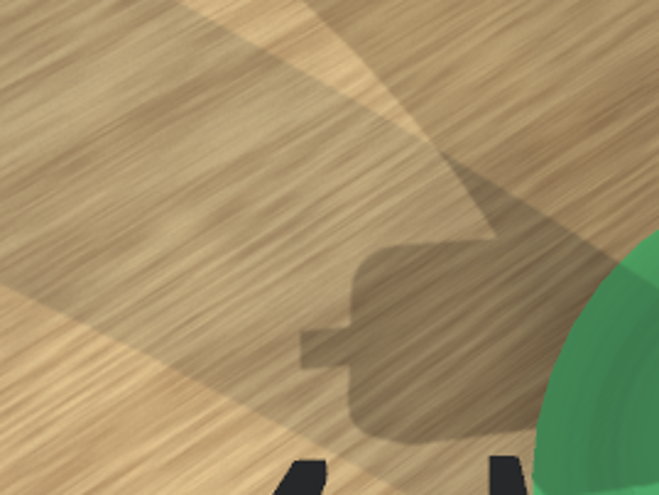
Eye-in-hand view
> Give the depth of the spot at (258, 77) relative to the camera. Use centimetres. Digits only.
17.9
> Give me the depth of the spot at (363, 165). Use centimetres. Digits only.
17.8
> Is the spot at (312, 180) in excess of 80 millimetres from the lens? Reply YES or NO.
YES.
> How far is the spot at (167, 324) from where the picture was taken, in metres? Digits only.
0.181
